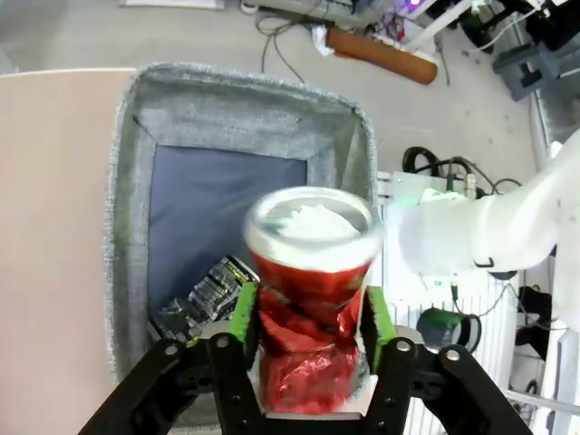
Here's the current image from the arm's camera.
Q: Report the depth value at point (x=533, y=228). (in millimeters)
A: Roughly 309 millimeters.
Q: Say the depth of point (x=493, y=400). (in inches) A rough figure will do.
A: Roughly 3 inches from the viewpoint.
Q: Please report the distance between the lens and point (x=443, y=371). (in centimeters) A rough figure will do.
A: Roughly 10 centimeters from the viewpoint.
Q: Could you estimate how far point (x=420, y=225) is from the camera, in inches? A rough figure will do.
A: The depth is 19 inches.
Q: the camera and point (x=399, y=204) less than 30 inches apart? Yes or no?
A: Yes
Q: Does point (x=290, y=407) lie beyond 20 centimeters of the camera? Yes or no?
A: No
